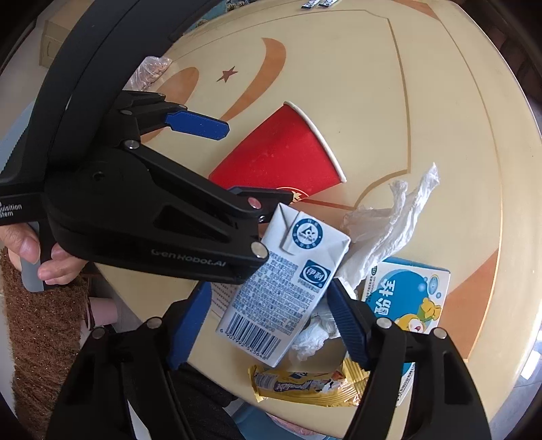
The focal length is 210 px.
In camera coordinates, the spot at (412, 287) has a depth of 10.5 centimeters.
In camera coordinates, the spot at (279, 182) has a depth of 13.1 centimeters.
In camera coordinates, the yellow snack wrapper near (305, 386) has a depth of 11.0 centimeters.
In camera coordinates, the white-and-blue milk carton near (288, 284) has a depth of 9.6 centimeters.
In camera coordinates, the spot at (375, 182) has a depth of 14.7 centimeters.
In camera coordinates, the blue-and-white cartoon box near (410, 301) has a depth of 10.4 centimeters.
